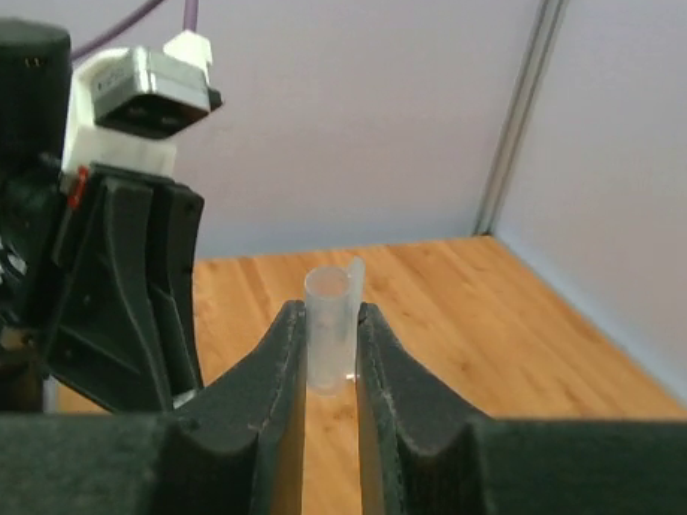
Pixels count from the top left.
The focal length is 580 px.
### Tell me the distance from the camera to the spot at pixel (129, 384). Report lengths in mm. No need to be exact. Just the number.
264

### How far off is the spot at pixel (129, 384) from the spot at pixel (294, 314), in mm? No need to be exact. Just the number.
162

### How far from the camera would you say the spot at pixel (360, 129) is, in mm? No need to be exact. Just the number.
889

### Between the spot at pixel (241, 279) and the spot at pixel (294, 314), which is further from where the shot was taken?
spot at pixel (241, 279)

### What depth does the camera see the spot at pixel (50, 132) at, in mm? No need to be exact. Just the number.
301

